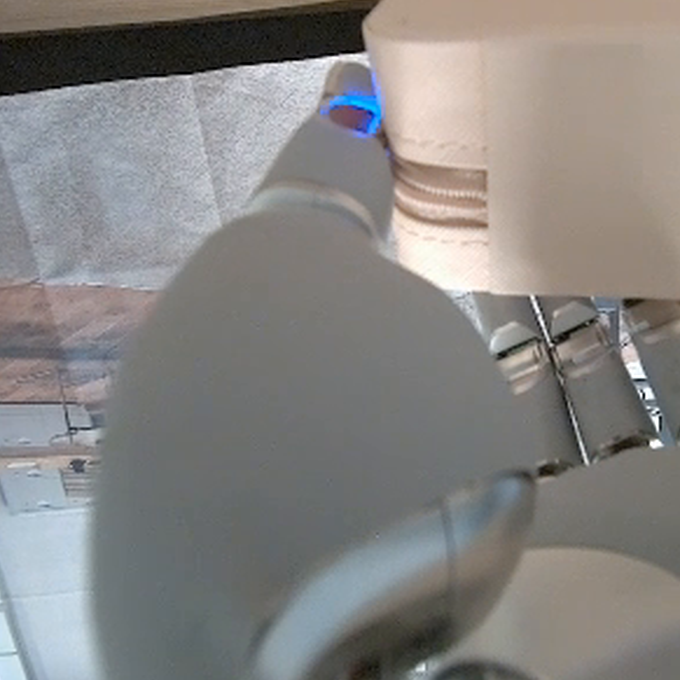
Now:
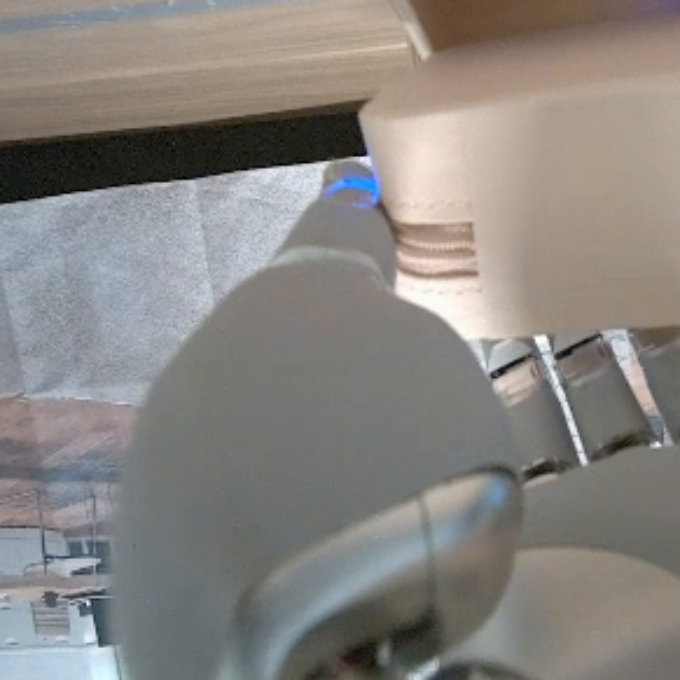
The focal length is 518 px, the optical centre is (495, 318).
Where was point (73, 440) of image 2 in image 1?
[89, 322]
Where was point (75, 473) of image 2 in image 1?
[93, 352]
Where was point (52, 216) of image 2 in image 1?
[53, 108]
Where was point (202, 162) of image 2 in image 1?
[199, 57]
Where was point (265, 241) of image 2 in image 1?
[260, 136]
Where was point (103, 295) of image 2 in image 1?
[108, 186]
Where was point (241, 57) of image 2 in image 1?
out of view
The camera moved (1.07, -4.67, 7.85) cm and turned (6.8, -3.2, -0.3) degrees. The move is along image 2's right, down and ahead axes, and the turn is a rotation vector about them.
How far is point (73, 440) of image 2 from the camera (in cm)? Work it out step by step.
In image 1: (89, 322)
Lens distortion: small, but non-square pixels can throw off triangulation
Depth by eye ≈ 59.2 cm
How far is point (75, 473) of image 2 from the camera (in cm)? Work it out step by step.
In image 1: (93, 352)
Lens distortion: small, but non-square pixels can throw off triangulation
Depth by eye ≈ 59.6 cm
